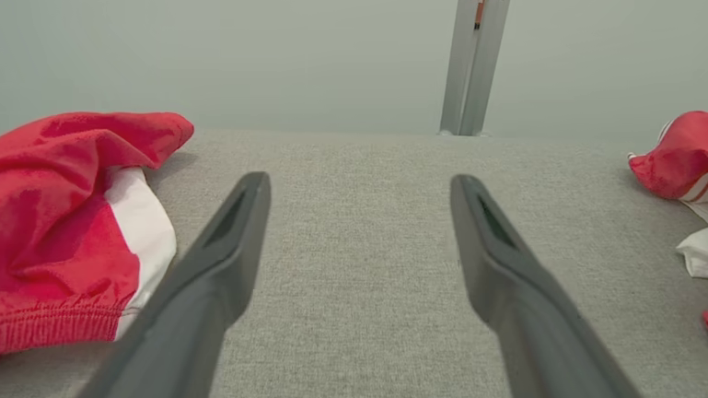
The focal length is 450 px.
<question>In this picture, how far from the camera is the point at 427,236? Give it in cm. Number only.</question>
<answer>31.7</answer>
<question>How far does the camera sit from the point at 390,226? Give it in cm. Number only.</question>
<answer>32.6</answer>
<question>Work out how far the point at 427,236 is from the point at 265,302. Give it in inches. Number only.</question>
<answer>4.8</answer>
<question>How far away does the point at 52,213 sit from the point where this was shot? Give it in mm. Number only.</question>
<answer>249</answer>
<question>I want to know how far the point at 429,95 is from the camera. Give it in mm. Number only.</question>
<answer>751</answer>
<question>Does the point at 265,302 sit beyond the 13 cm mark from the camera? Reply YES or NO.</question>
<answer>YES</answer>
